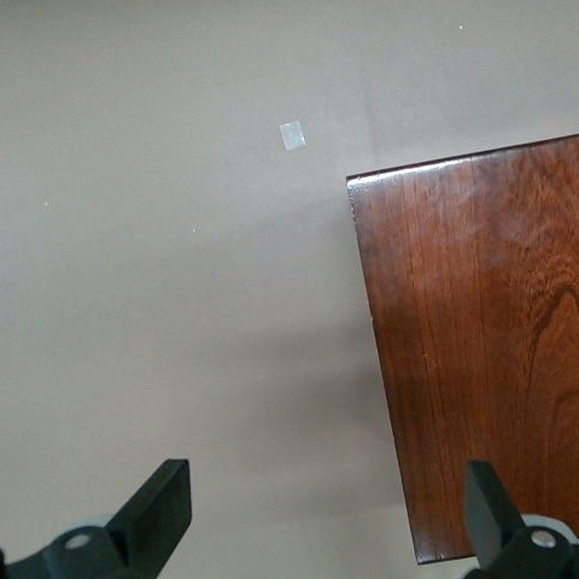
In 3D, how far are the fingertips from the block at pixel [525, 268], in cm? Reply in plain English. The Euclidean distance from the gripper fingertips to the block at pixel [525, 268] is 26.3 centimetres.
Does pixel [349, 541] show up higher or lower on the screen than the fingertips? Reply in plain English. Pixel [349, 541] is lower in the image.
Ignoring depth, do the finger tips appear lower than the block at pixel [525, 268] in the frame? Yes.
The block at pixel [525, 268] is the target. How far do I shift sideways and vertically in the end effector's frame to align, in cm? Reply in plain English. The alignment correction needed for the block at pixel [525, 268] in the gripper frame is 14.2 centimetres to the right and 6.5 centimetres up.
